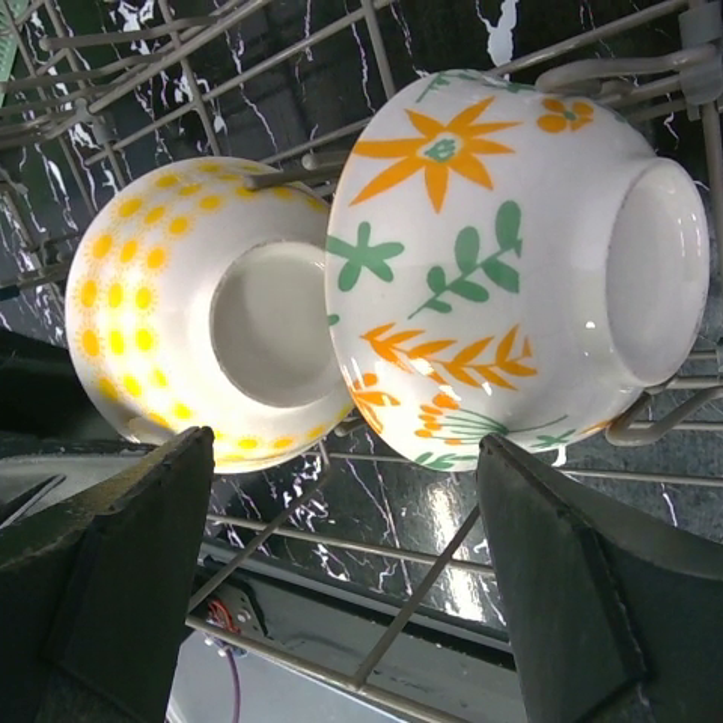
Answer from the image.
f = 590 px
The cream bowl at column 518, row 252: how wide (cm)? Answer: 9.8 cm.
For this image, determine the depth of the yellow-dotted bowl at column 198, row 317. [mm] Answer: 172 mm.
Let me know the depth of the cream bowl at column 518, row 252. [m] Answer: 0.126 m.
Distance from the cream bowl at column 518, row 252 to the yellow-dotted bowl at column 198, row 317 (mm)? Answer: 93 mm.
